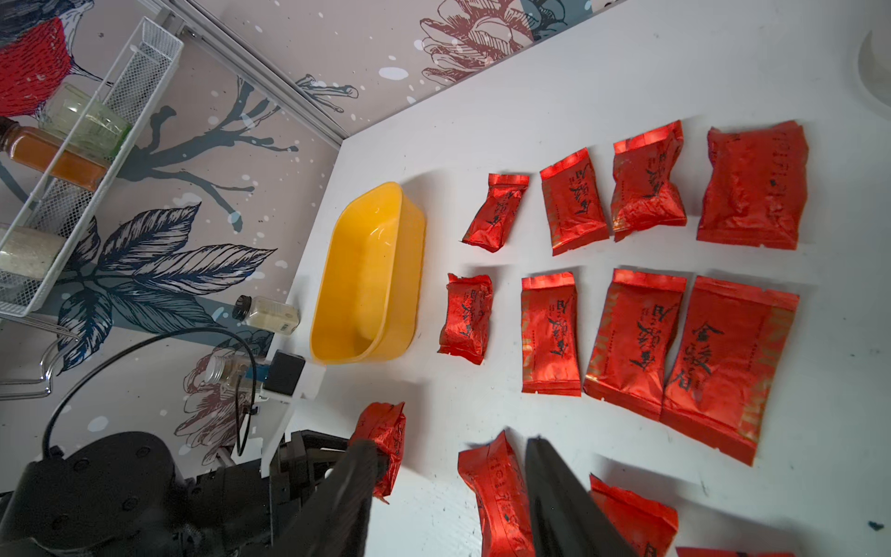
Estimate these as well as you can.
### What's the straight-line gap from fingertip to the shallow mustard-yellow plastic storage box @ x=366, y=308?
42.1 centimetres.

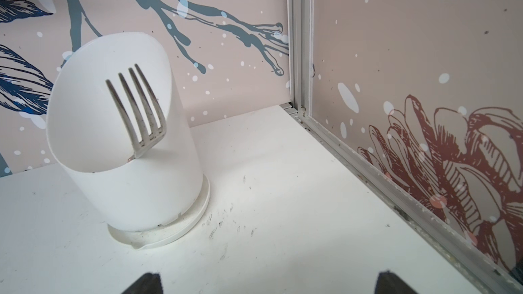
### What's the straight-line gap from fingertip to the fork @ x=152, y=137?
11.8 centimetres.

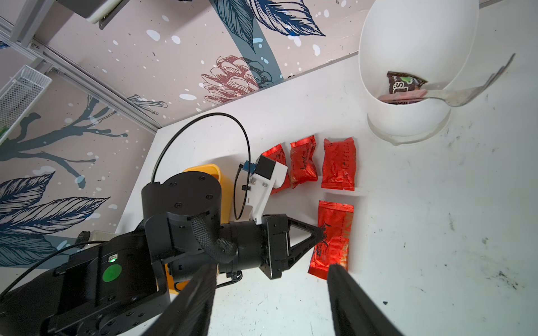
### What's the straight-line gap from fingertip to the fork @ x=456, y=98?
24.3 centimetres.

